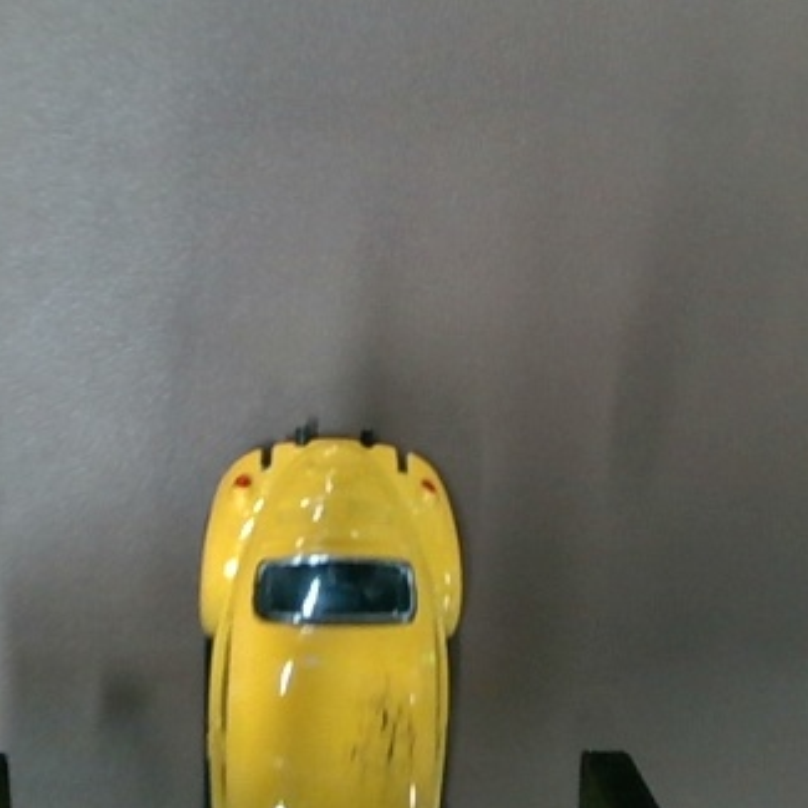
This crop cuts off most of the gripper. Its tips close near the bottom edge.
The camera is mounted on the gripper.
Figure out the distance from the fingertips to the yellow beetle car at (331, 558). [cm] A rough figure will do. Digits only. 4
